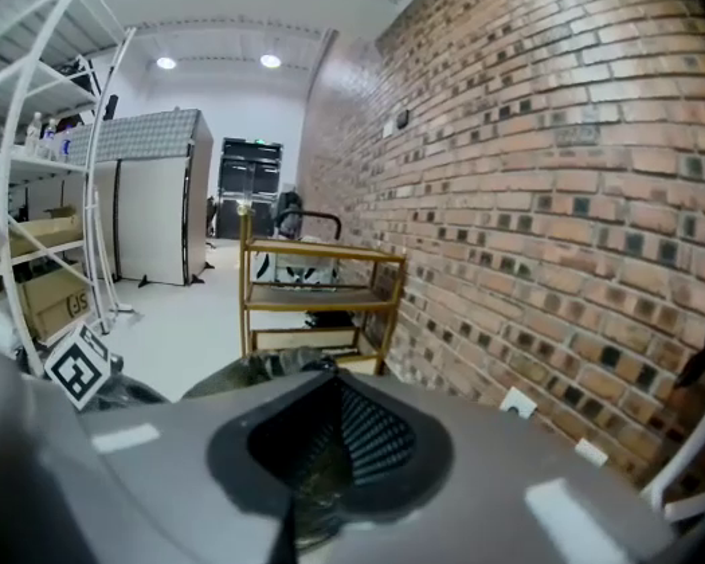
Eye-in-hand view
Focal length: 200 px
How far is the point at 241,156 from where the picture was taken?
=> 4.70 m.
Given the point at 175,247 and the point at 279,90, return the one farther from the camera.
=> The point at 279,90.
closest to cam between the point at 214,324 and the point at 224,297?
=> The point at 214,324.
Range to the point at 322,207?
=> 2.37 m.
Judge whether the point at 230,129 lies more than 8.5 m away from the camera. (yes/no)
=> No.
